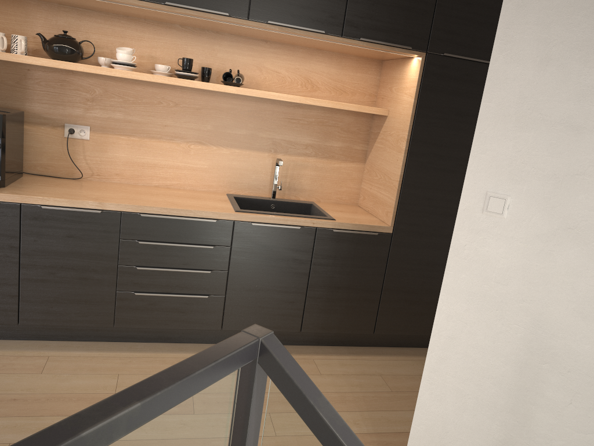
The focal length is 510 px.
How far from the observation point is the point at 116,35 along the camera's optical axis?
3.12 metres

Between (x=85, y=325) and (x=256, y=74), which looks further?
(x=256, y=74)

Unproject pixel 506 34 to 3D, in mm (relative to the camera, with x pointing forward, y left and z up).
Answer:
(1686, -687, 617)

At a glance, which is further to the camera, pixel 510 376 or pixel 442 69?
pixel 442 69

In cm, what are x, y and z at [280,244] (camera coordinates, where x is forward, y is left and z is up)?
(307, 10, -13)

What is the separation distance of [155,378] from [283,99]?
251 centimetres

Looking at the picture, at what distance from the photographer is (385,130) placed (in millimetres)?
3404

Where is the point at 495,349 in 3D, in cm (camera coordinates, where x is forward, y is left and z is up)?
(183, -70, -45)

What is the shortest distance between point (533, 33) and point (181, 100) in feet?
7.35

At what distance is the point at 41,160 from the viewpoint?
320 cm

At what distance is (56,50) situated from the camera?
9.38 feet

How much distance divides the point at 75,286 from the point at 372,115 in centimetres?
222

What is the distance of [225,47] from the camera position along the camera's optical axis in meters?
3.28

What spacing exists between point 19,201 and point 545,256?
2483mm

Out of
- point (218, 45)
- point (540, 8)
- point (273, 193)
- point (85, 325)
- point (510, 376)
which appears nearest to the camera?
point (540, 8)

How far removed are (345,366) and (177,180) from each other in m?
1.62

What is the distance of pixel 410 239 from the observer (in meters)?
3.27

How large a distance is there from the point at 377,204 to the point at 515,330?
1.73 metres

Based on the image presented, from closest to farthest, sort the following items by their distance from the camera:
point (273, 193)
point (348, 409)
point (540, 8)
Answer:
1. point (540, 8)
2. point (348, 409)
3. point (273, 193)

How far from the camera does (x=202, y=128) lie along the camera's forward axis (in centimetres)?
338

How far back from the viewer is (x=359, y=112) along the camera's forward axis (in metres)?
3.60

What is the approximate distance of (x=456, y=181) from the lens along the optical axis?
128 inches
